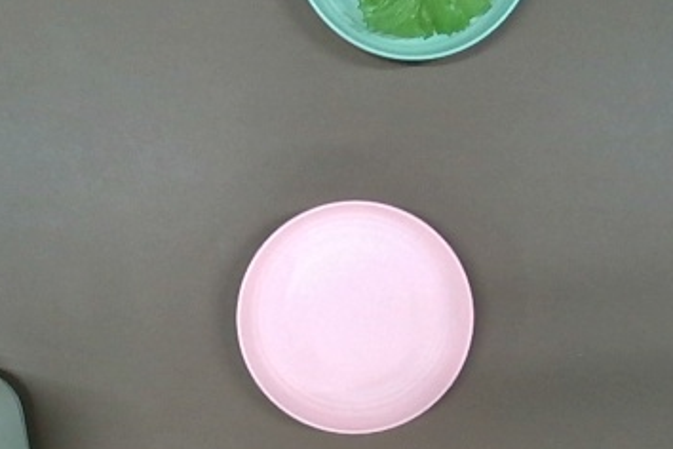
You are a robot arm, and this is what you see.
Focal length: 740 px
the pink plate width estimate:
20.0 cm
estimated depth of the pink plate:
64.0 cm
